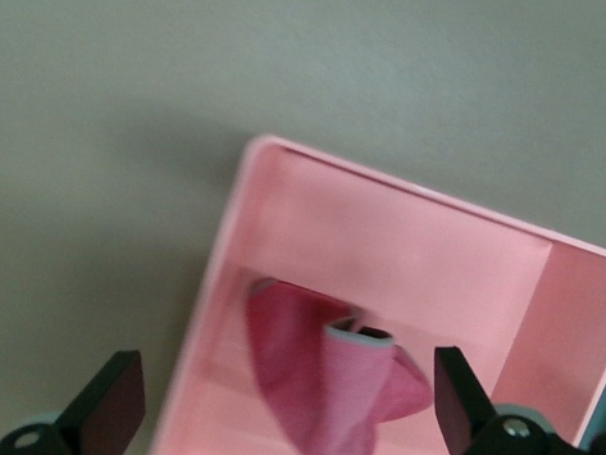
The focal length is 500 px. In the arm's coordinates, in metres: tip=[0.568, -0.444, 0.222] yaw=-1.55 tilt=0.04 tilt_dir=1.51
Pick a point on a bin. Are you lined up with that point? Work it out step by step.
Bin: at (397, 237)
Spot straight below the gripper: (316, 222)
Error right in the picture ≈ 0.061 m
Error up in the picture ≈ -0.012 m
Picture right, in the arm's axes = (cos(yaw), sin(yaw)) = (cos(-1.55), sin(-1.55)) = (0.021, -1.000)
Picture up, in the arm's axes = (-sin(yaw), cos(yaw)) = (1.000, 0.021)
Move = error right × picture right + error up × picture up = 0.061 × (0.021, -1.000) + (-0.012) × (1.000, 0.021) = (-0.011, -0.061) m
Goal = tip + move = (0.568, -0.444) + (-0.011, -0.061) = (0.557, -0.505) m
Length of the move = √((-0.011)² + (-0.061)²) = 0.062 m
Lined up (within 0.02 m)? 0.062 ≥ 0.02, so no
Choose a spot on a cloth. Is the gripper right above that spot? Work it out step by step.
Cloth: at (322, 380)
Spot straight below the gripper: (316, 222)
Error right in the picture ≈ 0.005 m
Error up in the picture ≈ -0.085 m
Picture right, in the arm's axes = (cos(yaw), sin(yaw)) = (cos(-1.55), sin(-1.55)) = (0.021, -1.000)
Picture up, in the arm's axes = (-sin(yaw), cos(yaw)) = (1.000, 0.021)
Move = error right × picture right + error up × picture up = 0.005 × (0.021, -1.000) + (-0.085) × (1.000, 0.021) = (-0.085, -0.007) m
Goal = tip + move = (0.568, -0.444) + (-0.085, -0.007) = (0.483, -0.451) m
Length of the move = √((-0.085)² + (-0.007)²) = 0.085 m
Lined up (within 0.02 m)? 0.085 ≥ 0.02, so no
